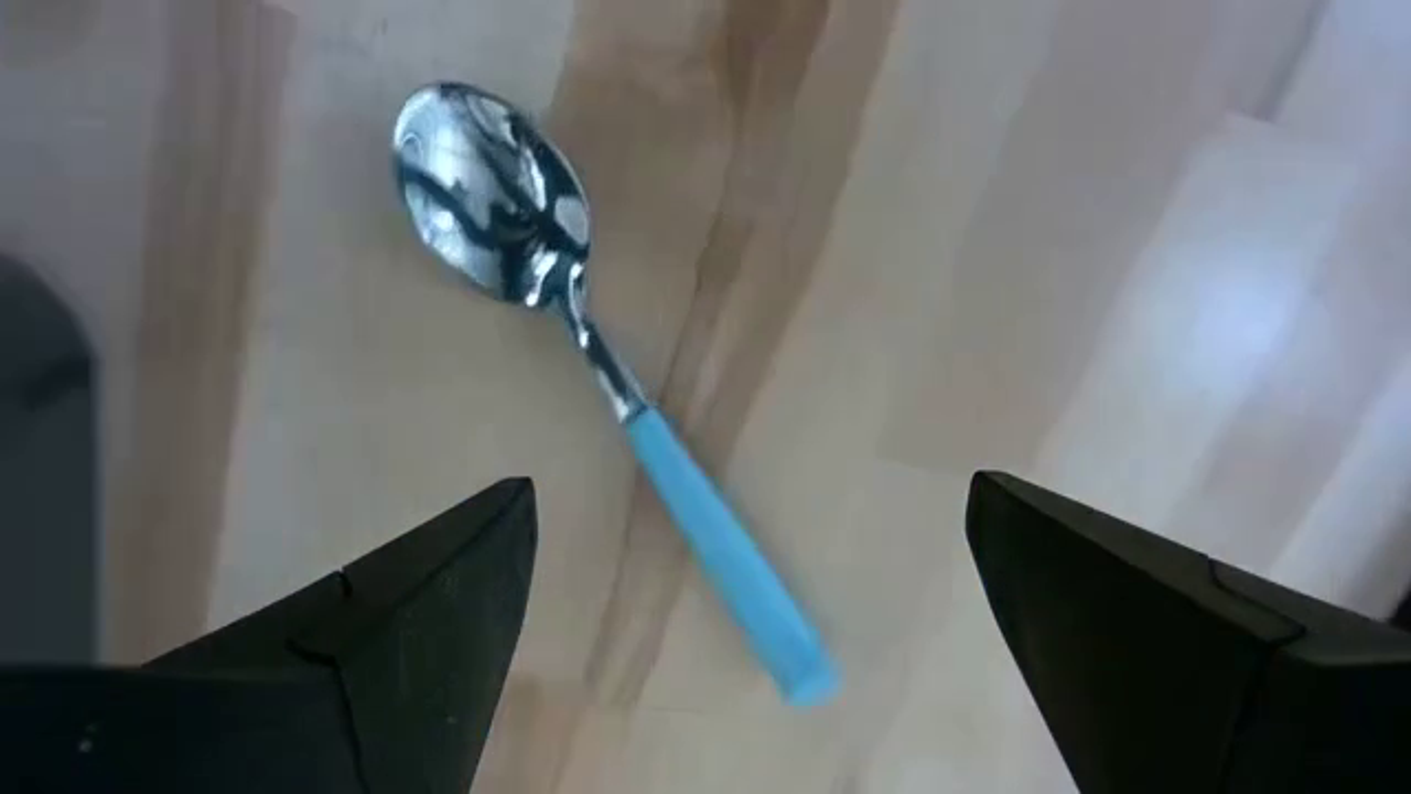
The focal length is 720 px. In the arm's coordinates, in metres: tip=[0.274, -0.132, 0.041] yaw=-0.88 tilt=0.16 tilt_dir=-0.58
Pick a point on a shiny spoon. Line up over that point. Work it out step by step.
Shiny spoon: at (488, 179)
Going straight down, the gripper lands at: (712, 399)
Offset right in the picture ≈ -0.044 m
Offset up in the picture ≈ 0.048 m
Picture right, in the arm's axes = (cos(yaw), sin(yaw)) = (cos(-0.88), sin(-0.88)) = (0.637, -0.771)
Picture up, in the arm's axes = (-sin(yaw), cos(yaw)) = (0.771, 0.637)
Move = offset right × picture right + offset up × picture up = -0.044 × (0.637, -0.771) + 0.048 × (0.771, 0.637) = (0.009, 0.065) m
Goal = tip + move = (0.274, -0.132) + (0.009, 0.065) = (0.283, -0.067) m
Length of the move = √(0.009² + 0.065²) = 0.066 m
Lined up before moving (within 0.02 m)? 0.066 ≥ 0.02, so no
